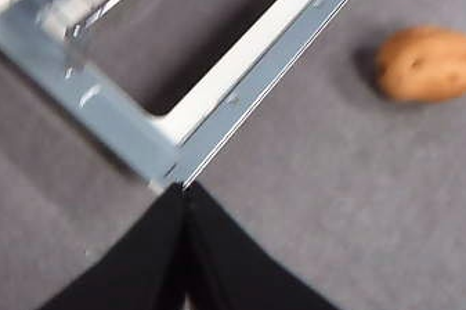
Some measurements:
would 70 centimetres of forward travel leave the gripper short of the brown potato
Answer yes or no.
No.
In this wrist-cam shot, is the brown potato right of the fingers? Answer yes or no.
Yes.
